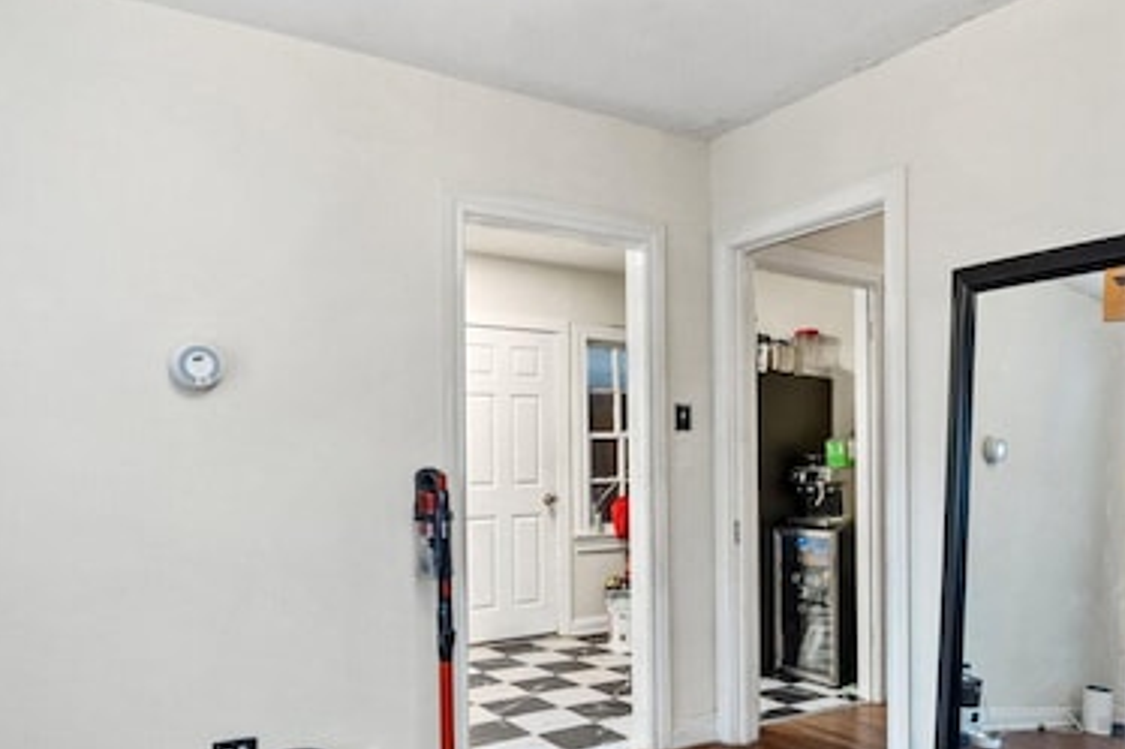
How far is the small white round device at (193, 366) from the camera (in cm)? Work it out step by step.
Endpoints: (169, 369), (224, 369)
True size ≈ 16.9 cm
Apparent size = 224 − 169 = 55 px
Focal length ≈ 920 px
Distance = focal length × true size ÷ apparent size = 920 × 16.9 ÷ 55 = 282.7 cm
